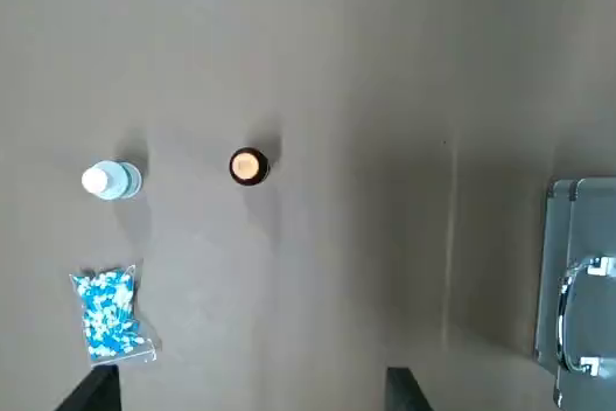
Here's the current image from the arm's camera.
Q1. Determine the physical width of the small white bottle.
(A) 3 cm (B) 5 cm (C) 2 cm
A1. B

